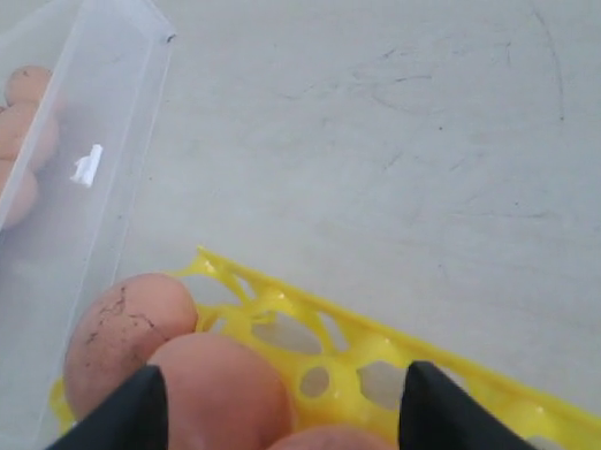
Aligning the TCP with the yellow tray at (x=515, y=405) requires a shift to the right.
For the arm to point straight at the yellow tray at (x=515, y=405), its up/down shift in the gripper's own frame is 0.031 m down.
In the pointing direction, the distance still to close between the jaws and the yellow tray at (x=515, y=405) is 0.042 m.
